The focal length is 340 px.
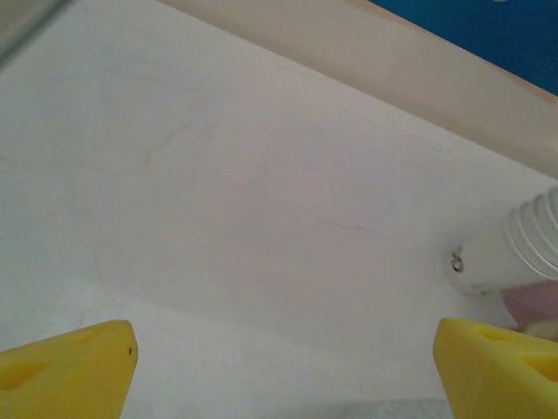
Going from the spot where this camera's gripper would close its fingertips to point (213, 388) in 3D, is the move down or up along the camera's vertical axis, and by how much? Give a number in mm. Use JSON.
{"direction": "down", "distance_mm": 121}

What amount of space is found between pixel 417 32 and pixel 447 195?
0.842ft

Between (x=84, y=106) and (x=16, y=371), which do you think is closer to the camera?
(x=16, y=371)

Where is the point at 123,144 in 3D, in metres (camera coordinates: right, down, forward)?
(-0.176, -0.073, 0.386)

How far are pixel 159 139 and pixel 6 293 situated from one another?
21.5cm

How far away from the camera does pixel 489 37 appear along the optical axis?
51.4 cm

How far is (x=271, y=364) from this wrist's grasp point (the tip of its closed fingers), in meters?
0.256

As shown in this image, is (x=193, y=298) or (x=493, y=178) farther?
(x=493, y=178)

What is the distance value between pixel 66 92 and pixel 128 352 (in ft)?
1.334

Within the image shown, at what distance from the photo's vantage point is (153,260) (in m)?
0.333

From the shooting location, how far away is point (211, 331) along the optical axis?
320 mm

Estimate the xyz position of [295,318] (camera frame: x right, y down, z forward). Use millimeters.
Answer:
(16, 112, 354)

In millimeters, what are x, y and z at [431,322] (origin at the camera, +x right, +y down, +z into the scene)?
(182, 136, 409)

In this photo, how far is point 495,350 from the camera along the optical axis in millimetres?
70

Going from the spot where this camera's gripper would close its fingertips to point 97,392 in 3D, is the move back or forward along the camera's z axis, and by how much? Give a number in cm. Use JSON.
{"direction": "back", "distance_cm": 1.7}

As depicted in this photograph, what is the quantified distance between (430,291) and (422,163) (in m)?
0.221

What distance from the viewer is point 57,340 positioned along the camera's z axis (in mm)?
79

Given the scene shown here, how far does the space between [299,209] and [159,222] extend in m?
0.165

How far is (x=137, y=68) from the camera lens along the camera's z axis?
449mm

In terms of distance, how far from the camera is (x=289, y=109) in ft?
1.673

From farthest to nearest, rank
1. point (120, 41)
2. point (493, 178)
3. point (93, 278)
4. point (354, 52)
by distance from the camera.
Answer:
point (493, 178)
point (354, 52)
point (120, 41)
point (93, 278)

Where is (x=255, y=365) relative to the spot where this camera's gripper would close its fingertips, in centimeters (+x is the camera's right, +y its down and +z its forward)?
(-2.4, 11.0, 22.4)

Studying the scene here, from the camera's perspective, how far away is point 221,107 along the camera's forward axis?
0.465 meters

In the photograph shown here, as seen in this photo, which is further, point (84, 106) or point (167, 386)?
point (84, 106)

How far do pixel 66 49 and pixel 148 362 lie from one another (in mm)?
390

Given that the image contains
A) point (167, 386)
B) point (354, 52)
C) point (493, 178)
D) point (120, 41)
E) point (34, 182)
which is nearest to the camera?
point (167, 386)

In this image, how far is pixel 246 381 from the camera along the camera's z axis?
30.9 centimetres
